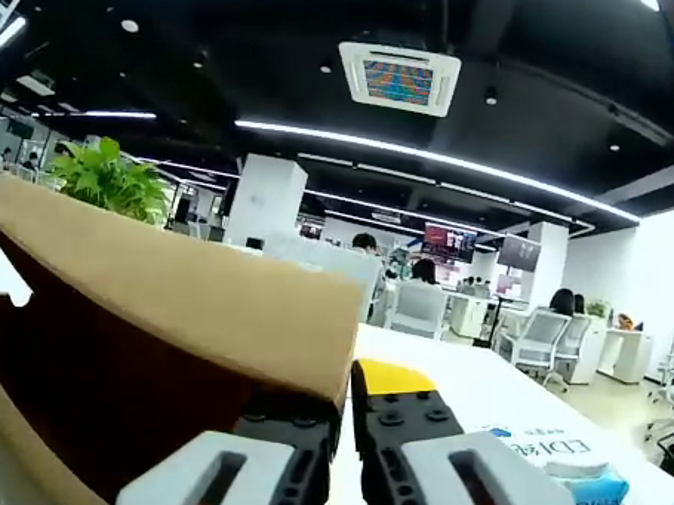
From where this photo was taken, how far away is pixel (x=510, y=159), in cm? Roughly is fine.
358 centimetres
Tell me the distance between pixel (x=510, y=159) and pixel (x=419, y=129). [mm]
1350 millimetres
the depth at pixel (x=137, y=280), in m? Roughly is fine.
0.09 metres
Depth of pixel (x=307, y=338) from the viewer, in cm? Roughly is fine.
8 centimetres
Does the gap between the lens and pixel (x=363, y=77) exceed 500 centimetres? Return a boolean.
false
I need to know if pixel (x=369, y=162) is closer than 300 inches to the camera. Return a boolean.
true
